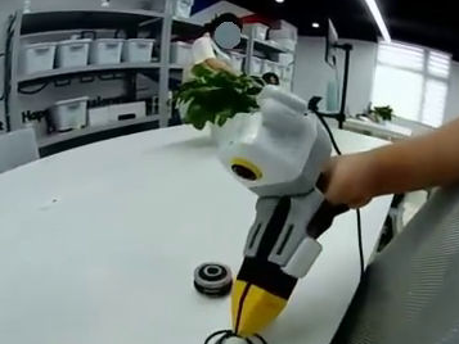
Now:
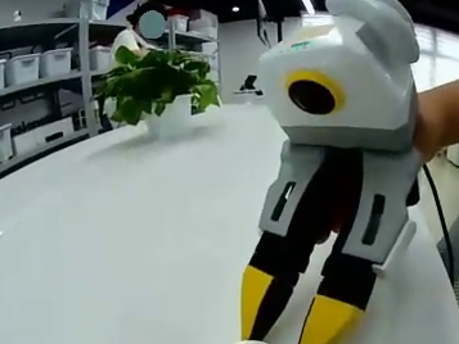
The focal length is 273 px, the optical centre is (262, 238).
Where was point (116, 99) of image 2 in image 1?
[187, 105]
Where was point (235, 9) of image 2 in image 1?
[315, 25]
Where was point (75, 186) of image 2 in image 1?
[145, 170]
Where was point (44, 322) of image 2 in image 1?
[117, 242]
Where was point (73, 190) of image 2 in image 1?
[144, 172]
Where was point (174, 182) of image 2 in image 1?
[216, 183]
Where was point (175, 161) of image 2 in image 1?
[223, 167]
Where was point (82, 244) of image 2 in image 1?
[148, 209]
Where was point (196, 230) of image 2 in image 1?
[218, 215]
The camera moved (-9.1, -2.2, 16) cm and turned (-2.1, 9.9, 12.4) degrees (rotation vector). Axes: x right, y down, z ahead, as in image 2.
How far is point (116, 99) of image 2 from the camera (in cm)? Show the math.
Match in image 1: (187, 105)
Lens distortion: too large to triangulate
Depth: about 62.0 cm
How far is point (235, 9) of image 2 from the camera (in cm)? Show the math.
Match in image 1: (315, 25)
Lens distortion: too large to triangulate
Depth: about 402.0 cm
